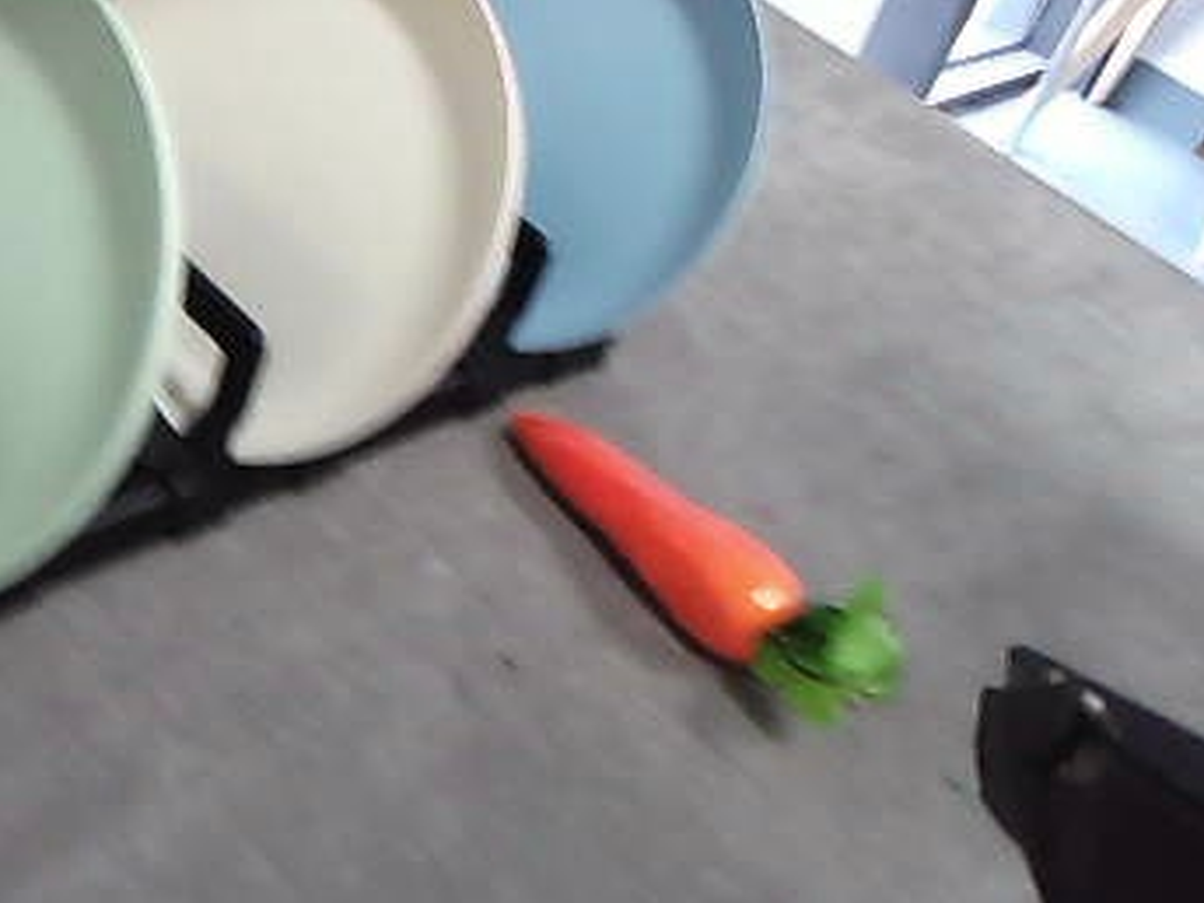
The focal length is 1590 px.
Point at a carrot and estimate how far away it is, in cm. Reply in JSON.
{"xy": [708, 575], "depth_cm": 57.0}
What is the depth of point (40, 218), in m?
0.479
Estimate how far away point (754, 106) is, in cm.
62.1
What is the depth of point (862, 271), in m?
0.841
